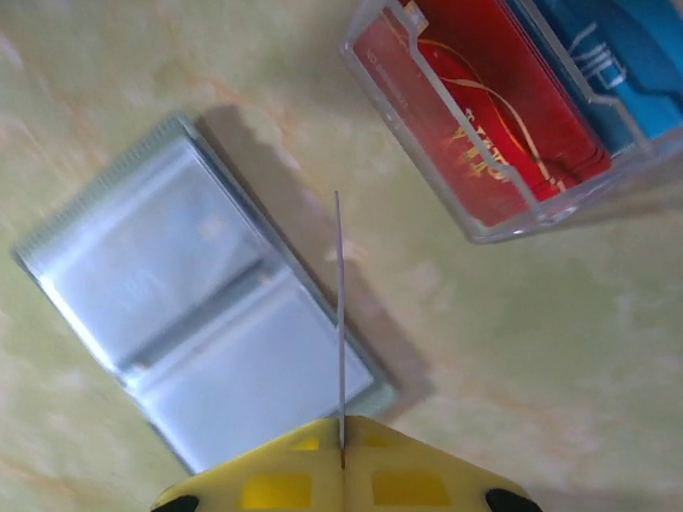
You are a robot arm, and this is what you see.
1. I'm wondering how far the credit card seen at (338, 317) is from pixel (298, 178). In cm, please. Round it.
6
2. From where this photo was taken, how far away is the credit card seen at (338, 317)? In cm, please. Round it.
21
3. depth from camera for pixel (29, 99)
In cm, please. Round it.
21
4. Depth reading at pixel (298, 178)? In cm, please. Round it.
21
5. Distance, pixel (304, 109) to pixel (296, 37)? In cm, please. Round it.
3
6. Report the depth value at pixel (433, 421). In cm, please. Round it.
22
